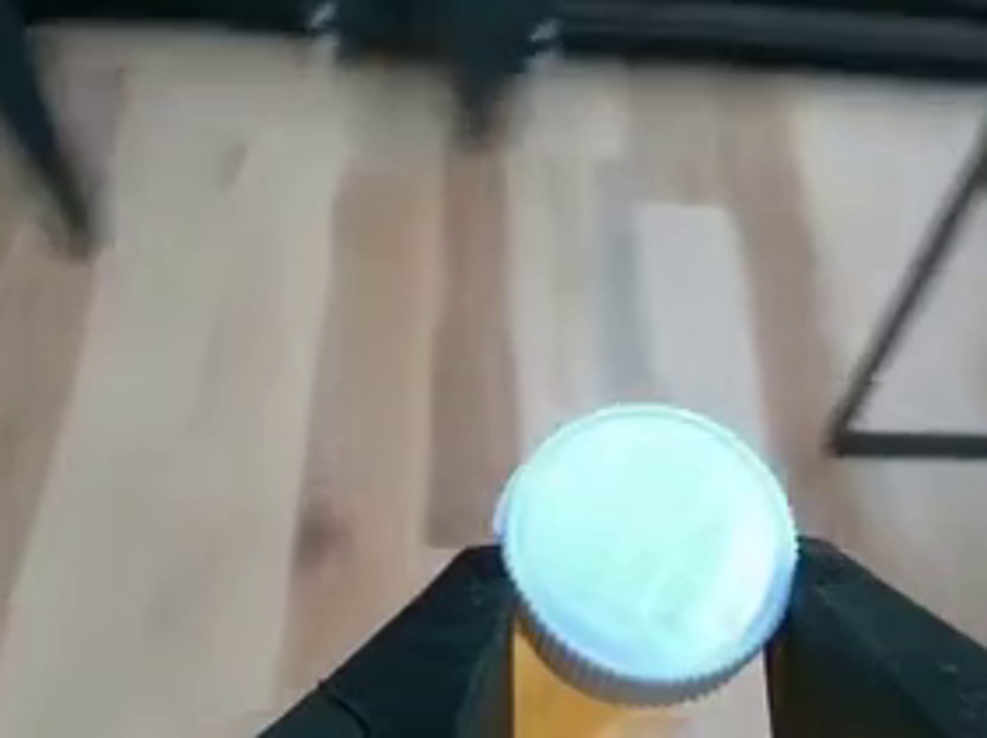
is the white cap at (652, 554) thinner than 60 millimeters across
Answer:
yep
The white cap at (652, 554) — depth?
Answer:
approx. 99 millimeters
